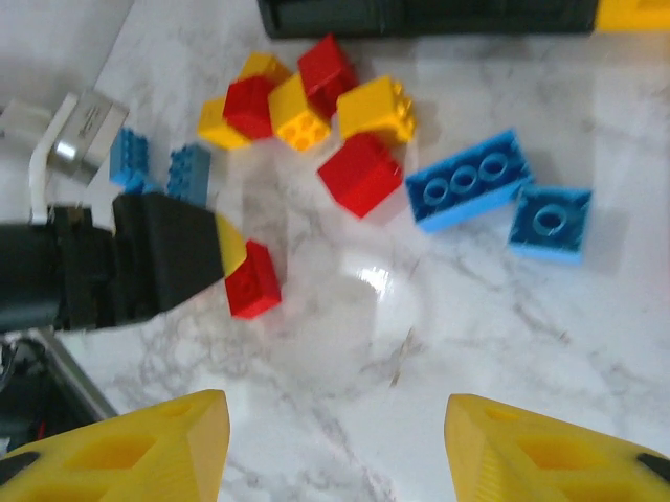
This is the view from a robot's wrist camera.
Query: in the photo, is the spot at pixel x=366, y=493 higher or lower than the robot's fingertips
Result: Lower.
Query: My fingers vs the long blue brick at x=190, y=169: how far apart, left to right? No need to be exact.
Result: 132mm left.
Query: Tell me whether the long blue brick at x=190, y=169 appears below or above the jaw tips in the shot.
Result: Above.
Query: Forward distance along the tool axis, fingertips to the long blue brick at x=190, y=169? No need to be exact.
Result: 291mm.
